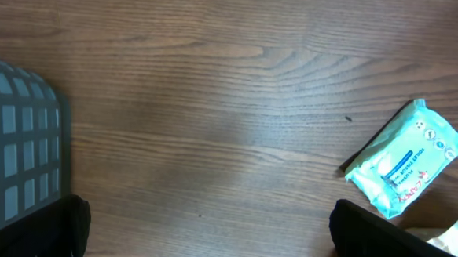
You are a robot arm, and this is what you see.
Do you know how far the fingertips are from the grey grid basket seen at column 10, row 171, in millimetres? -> 205 mm away.
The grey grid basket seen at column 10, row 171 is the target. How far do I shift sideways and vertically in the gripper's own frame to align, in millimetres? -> It's 167 mm to the left and 62 mm down.
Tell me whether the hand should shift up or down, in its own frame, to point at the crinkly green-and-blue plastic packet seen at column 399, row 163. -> It's down.
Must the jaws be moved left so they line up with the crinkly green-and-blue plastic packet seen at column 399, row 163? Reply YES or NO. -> NO
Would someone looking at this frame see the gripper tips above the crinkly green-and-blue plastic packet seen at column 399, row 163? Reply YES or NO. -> NO.
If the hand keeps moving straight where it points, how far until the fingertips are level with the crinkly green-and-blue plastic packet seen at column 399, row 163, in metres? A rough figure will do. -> Around 0.16 m to go.
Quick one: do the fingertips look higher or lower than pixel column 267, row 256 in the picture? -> In the picture, the fingertips appear higher than pixel column 267, row 256.
